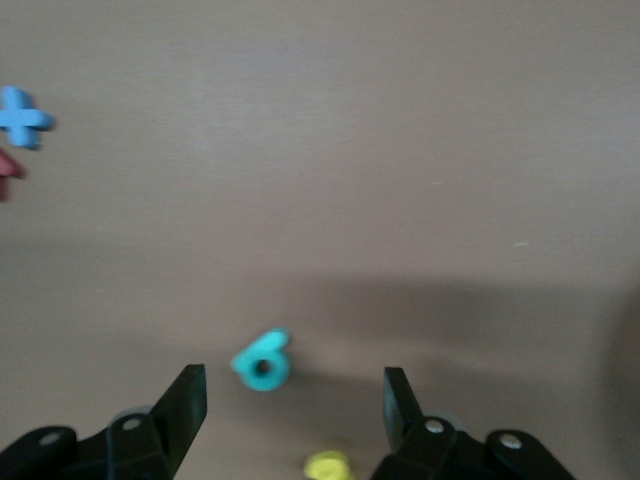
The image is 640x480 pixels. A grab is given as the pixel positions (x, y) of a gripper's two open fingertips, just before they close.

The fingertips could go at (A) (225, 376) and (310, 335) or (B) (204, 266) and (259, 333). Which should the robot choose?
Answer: A

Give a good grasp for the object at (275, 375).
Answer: [[242, 325], [299, 389]]

